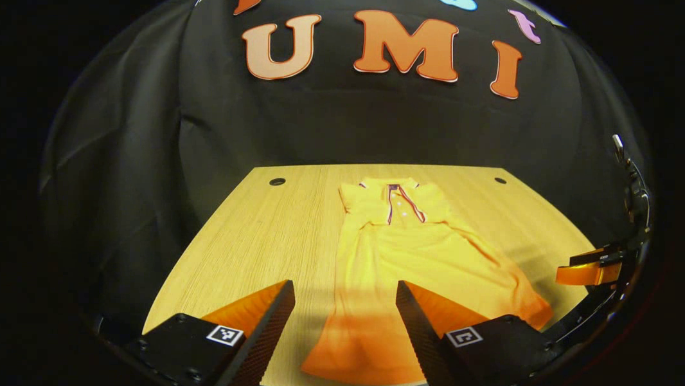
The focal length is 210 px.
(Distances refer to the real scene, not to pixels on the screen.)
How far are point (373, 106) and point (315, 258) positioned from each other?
588mm

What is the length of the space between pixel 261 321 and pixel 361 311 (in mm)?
226

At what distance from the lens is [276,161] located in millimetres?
793

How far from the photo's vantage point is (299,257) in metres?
0.368

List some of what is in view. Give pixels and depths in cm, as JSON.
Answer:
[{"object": "shirt", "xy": [410, 253], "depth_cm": 36.5}, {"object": "table", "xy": [294, 220], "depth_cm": 47.5}]

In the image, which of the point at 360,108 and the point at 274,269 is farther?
the point at 360,108

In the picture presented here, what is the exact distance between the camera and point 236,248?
0.381 metres

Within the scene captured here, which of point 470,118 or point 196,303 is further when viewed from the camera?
point 470,118

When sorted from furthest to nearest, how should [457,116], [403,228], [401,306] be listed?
[457,116] → [403,228] → [401,306]

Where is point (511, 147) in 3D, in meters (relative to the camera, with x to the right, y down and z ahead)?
(0.785, -0.250, 0.695)

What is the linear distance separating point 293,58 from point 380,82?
318 mm

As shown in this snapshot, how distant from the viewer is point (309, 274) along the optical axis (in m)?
0.330

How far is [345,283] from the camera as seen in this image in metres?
0.310

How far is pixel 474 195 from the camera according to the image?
56.0 centimetres

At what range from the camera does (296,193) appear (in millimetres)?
596

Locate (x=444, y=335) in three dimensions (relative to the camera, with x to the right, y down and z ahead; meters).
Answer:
(0.046, 0.072, 0.062)

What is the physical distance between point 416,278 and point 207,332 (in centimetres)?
33.0

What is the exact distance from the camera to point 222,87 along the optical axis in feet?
1.925
